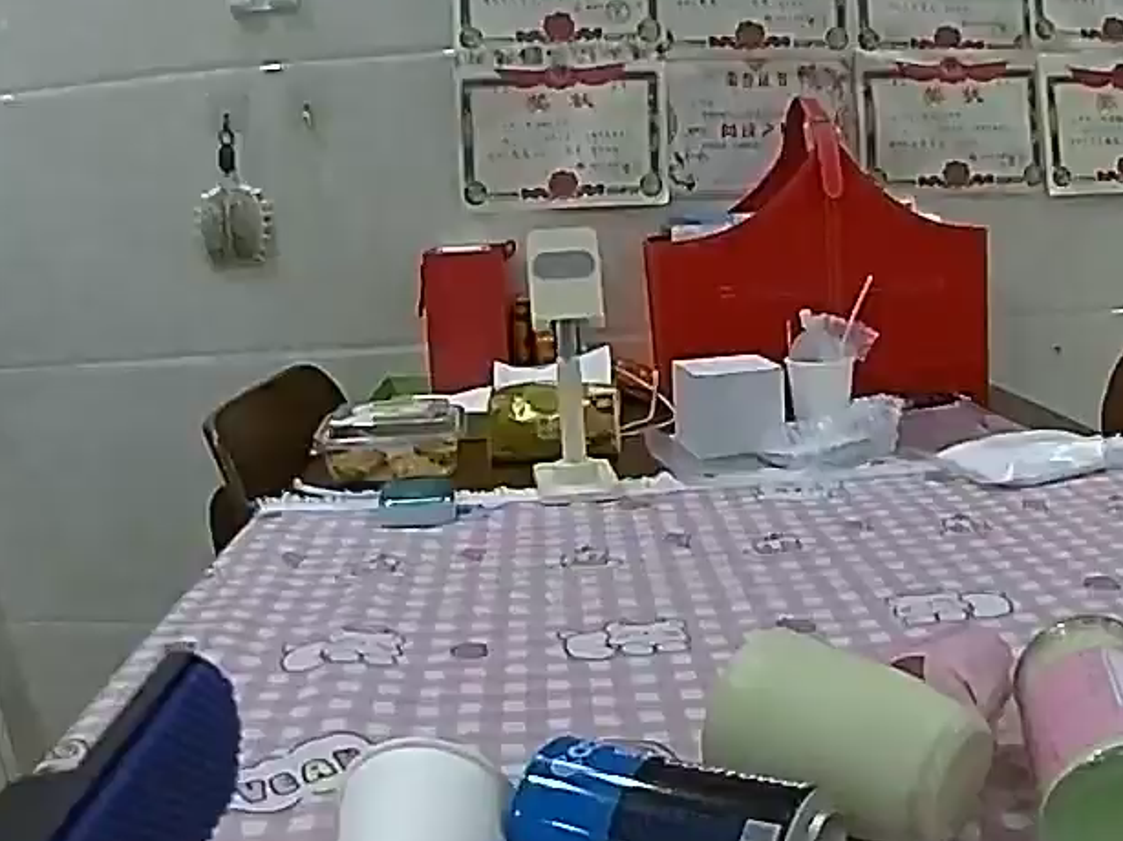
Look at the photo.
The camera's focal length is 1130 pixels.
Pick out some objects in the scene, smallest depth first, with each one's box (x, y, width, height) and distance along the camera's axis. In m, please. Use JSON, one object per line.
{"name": "pink cup", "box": [885, 625, 130, 97], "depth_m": 0.486}
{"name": "brown wooden chair", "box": [205, 364, 141, 184], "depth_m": 1.042}
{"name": "white tissue box", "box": [671, 353, 115, 106], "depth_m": 1.118}
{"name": "white paper cup", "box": [786, 358, 70, 66], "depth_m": 1.142}
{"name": "red gift box", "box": [644, 97, 345, 302], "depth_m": 1.308}

